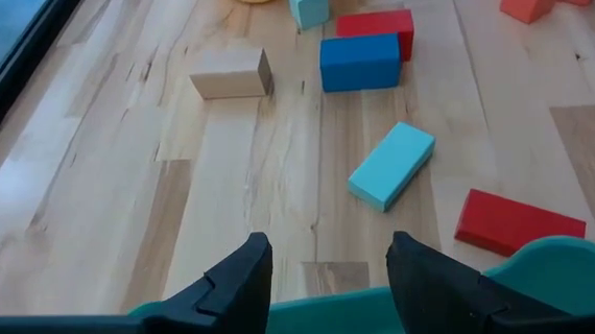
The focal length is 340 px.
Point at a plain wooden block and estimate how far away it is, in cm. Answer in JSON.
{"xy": [230, 72], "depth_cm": 27.3}
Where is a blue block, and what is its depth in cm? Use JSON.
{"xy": [379, 181], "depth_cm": 21.5}
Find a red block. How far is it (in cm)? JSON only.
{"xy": [501, 223], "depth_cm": 18.9}
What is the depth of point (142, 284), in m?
0.224
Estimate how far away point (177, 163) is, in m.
0.272
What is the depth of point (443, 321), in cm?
7.3
